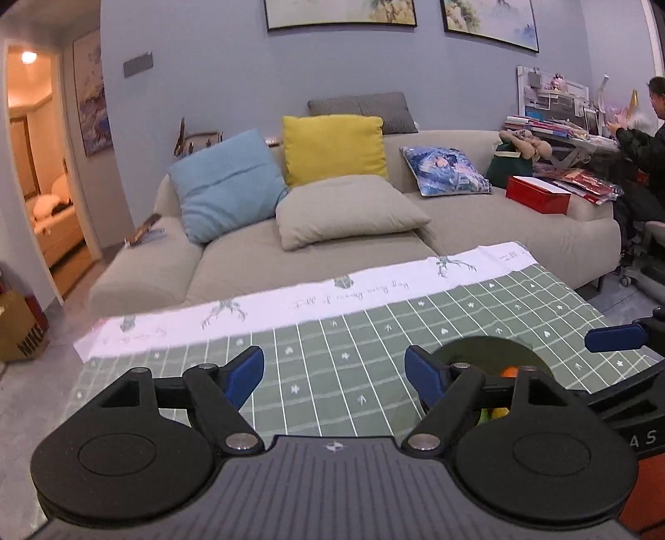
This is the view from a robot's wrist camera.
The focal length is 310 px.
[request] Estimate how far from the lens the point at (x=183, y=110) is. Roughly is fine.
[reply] 1.2 metres
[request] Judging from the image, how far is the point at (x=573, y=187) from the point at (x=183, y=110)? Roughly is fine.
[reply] 1.9 metres
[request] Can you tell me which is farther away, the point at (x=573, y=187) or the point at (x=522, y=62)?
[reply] The point at (x=522, y=62)
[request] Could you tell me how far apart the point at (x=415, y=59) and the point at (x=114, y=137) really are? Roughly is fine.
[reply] 1.6 metres
